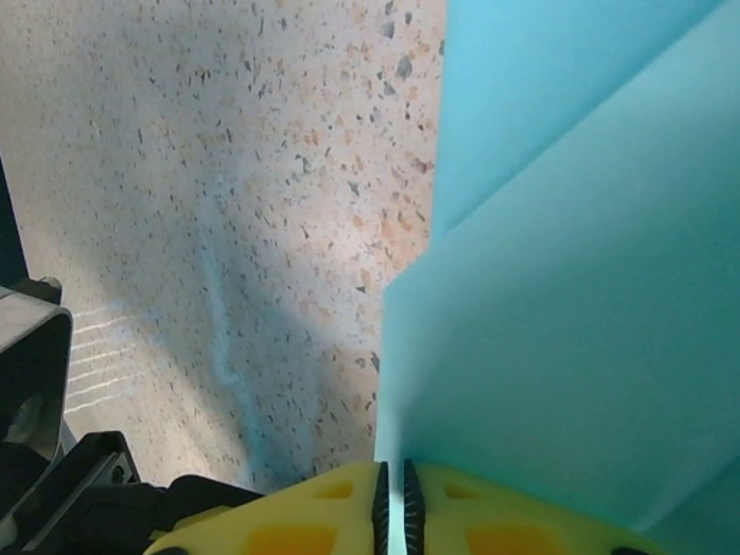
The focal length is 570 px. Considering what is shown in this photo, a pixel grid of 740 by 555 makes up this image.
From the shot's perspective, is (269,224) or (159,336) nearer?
(269,224)

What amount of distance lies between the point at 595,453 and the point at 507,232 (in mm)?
29

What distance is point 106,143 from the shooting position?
0.785 feet

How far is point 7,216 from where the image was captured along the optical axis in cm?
55.0

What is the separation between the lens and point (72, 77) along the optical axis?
256 mm

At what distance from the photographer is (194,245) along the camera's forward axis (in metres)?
0.18

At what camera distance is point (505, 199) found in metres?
0.07

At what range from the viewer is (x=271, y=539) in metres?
0.07

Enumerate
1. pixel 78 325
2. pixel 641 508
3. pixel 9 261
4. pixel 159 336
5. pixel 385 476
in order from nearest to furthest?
pixel 641 508 → pixel 385 476 → pixel 159 336 → pixel 78 325 → pixel 9 261

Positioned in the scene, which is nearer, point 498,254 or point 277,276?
point 498,254

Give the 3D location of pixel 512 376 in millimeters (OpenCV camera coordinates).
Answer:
(19, 13, 74)

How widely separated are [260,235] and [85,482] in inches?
3.26

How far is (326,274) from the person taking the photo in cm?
12.5

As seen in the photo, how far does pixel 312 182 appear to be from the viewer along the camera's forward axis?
122 millimetres

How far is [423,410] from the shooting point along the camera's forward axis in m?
0.09

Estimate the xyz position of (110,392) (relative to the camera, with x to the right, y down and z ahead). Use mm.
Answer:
(-164, 73, 361)

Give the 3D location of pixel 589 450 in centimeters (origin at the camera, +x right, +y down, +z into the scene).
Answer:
(2.7, 2.1, 6.9)

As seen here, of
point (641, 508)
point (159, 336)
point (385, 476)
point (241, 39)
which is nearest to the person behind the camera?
point (641, 508)

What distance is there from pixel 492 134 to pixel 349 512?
0.170 ft

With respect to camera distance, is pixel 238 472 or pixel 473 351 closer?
pixel 473 351

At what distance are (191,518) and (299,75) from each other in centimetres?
10.5

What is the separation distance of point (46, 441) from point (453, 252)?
0.10m
